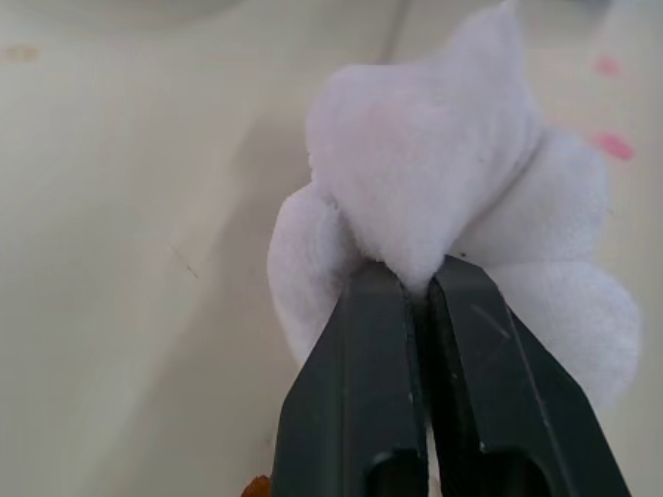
**How far away from the viewer does the surface at (107, 453) sit? Tell me briefly.**
About 12.1 centimeters.

**In terms of distance to the camera, which is greater: the surface at (130, 496) or the surface at (338, 280)? Tell me briefly.**
The surface at (130, 496), I'd say.

**Say the depth of the surface at (576, 166). Tell me briefly.**
Somewhere near 9.8 centimeters.

**If I'm looking through this camera, how far away is the surface at (431, 283)? Tell me briefly.**
8.3 centimeters from the camera.

**At what distance from the camera does the surface at (344, 295) appear? Tell me briefly.**
Depth: 7.8 centimeters.

**Give the depth of the surface at (159, 459) relative to the camera. Tell me briefly.**
Looks like 12.0 centimeters.

